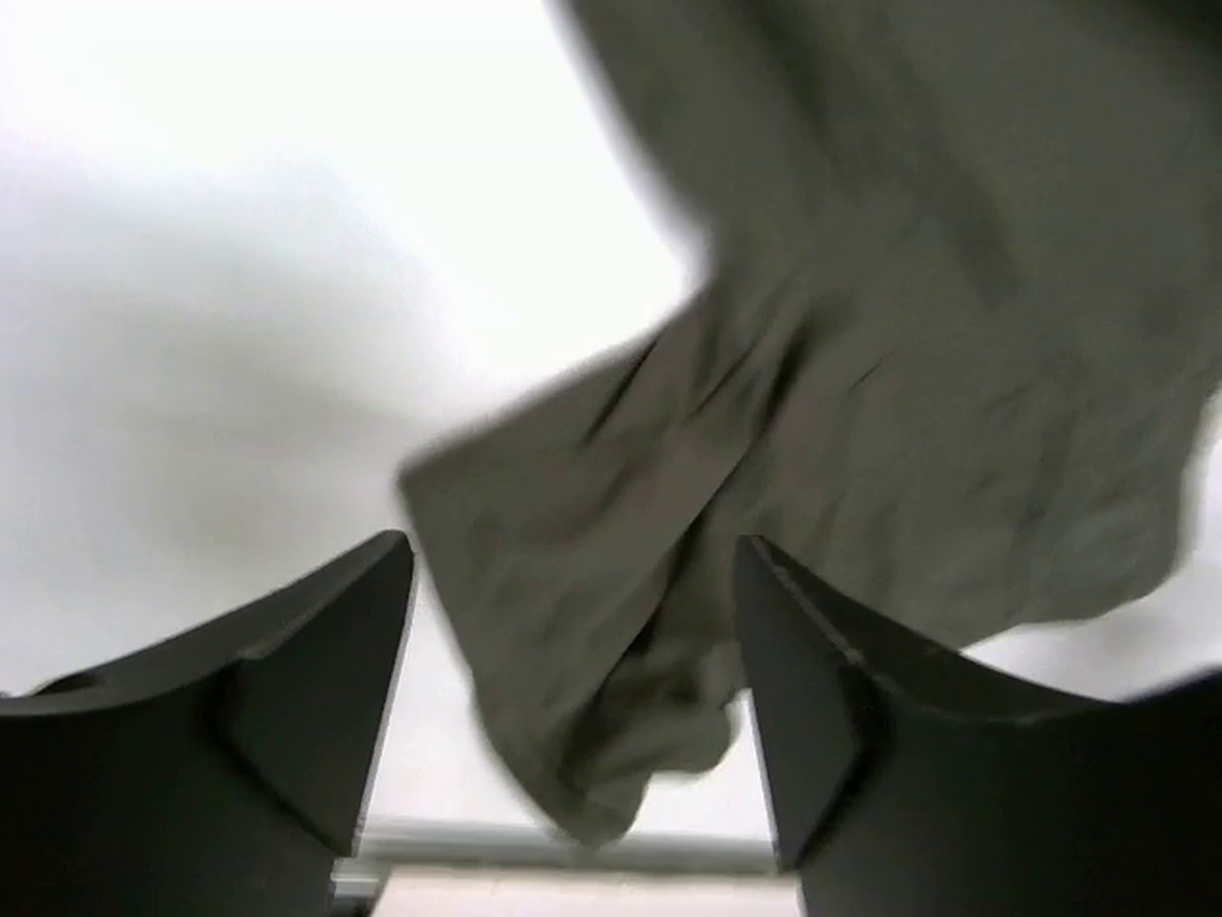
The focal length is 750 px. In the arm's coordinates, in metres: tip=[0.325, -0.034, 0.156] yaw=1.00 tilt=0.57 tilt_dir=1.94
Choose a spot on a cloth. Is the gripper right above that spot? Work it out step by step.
Cloth: pixel (936, 381)
Spot straight below the gripper: (443, 351)
Gap right in the image ≈ 0.223 m
Gap up in the image ≈ -0.033 m
Image right, in the arm's axes = (cos(yaw), sin(yaw)) = (cos(1.00), sin(1.00)) = (0.540, 0.841)
Image up, in the arm's axes = (-sin(yaw), cos(yaw)) = (-0.841, 0.540)
Move = gap right * image right + gap up * image up = 0.223 * (0.540, 0.841) + (-0.033) * (-0.841, 0.540) = (0.148, 0.170) m
New position = tip + move = (0.325, -0.034) + (0.148, 0.170) = (0.473, 0.136) m
Length of the move = sqrt(0.148^2 + 0.170^2) = 0.225 m
Lined up (within 0.02 m)? 0.225 >= 0.02, so no
